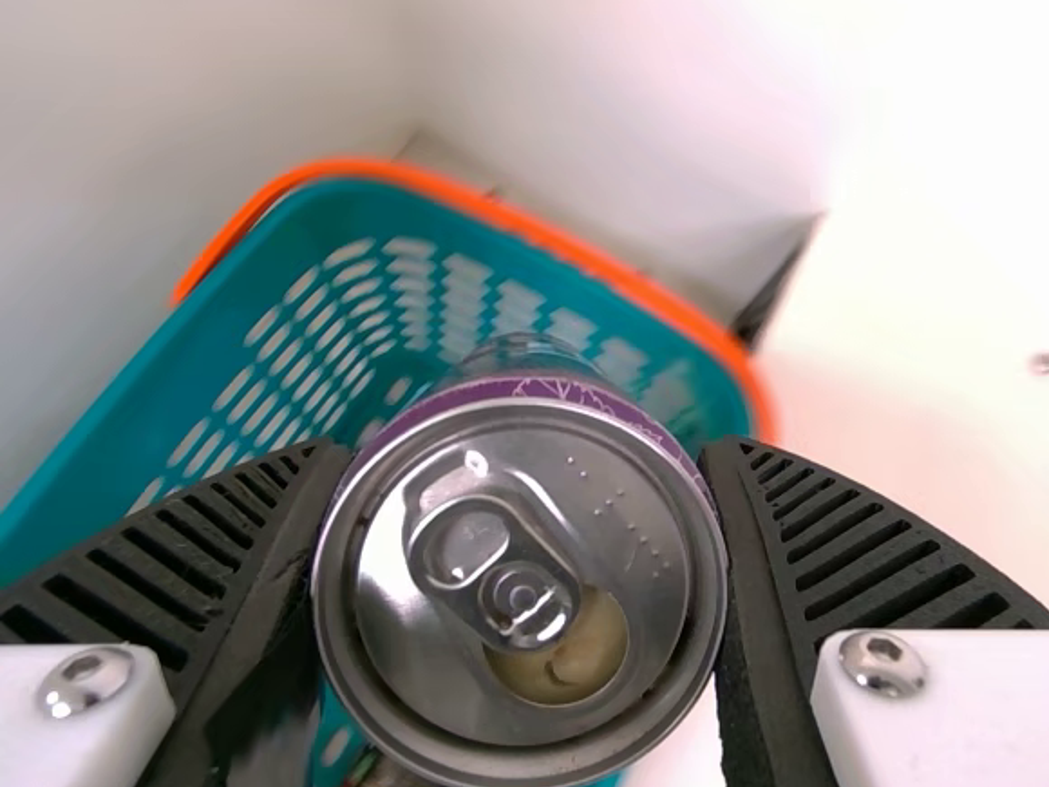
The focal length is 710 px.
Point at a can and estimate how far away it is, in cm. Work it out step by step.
Pixel: (519, 594)
Opposite edges: (369, 736), (669, 436)
Size in the image = √((669 - 369)² + (736 - 436)²) = 424 px
True size ≈ 5.8 cm
Depth = focal length · true size / size in the image = 710 · 5.8 / 424 = 9.7 cm
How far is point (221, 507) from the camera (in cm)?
9.6
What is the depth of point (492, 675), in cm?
9.7
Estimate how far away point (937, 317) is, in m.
0.44
